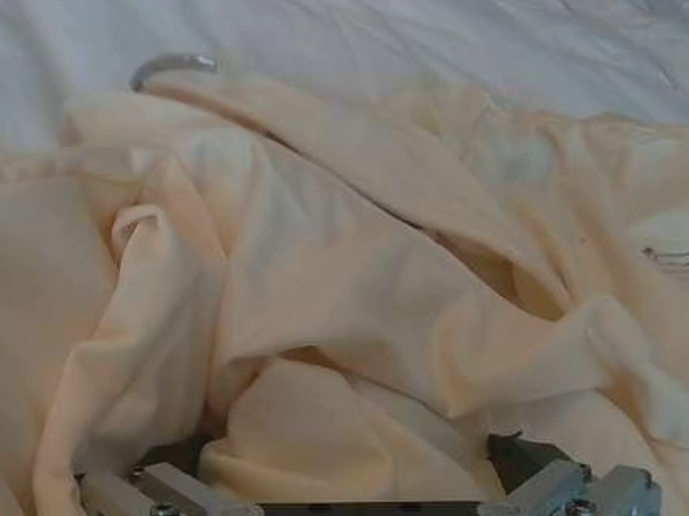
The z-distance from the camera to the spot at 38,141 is 252 mm.
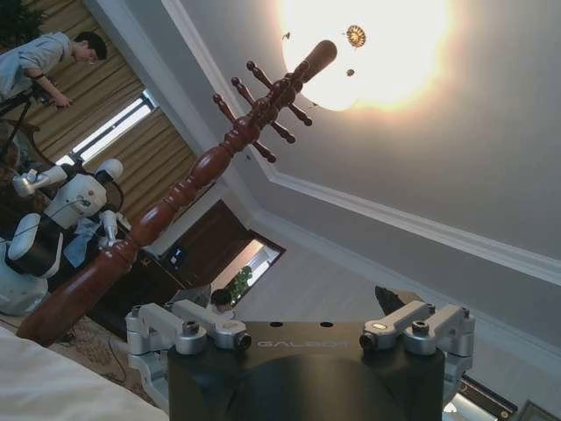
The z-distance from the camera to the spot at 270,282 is 4584 mm.
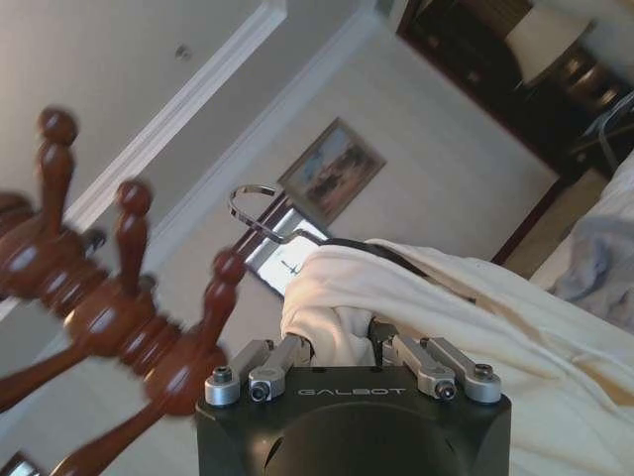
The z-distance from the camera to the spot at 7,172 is 1719 mm.
